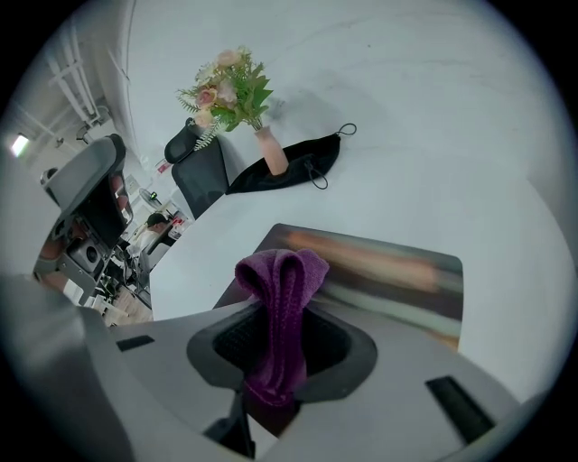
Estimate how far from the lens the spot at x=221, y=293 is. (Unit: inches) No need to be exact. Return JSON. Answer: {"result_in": 7}
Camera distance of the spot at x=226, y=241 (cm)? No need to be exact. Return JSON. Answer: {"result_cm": 25}
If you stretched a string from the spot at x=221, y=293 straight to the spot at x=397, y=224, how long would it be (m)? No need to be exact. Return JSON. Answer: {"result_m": 0.24}
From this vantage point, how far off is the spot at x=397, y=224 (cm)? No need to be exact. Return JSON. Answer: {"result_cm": 14}
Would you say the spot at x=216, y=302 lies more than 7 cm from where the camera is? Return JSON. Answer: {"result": true}
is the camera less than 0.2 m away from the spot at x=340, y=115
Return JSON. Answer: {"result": false}
